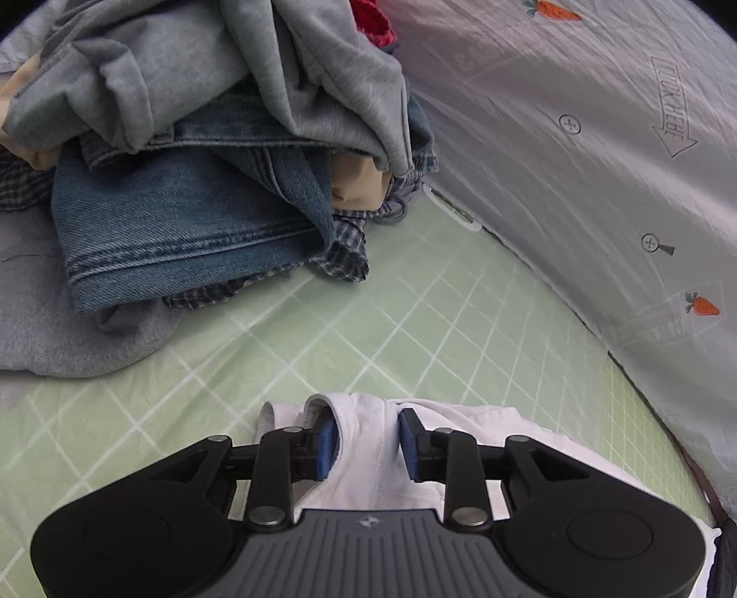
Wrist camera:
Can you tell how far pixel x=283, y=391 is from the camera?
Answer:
It's about 0.200 m away.
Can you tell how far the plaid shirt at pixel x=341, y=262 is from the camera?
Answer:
It's about 0.266 m away.
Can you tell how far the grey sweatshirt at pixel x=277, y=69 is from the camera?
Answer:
It's about 0.121 m away.
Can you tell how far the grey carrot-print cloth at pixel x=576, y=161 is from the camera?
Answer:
It's about 0.320 m away.
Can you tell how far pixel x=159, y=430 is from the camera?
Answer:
It's about 0.154 m away.
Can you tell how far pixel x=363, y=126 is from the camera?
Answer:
It's about 0.168 m away.
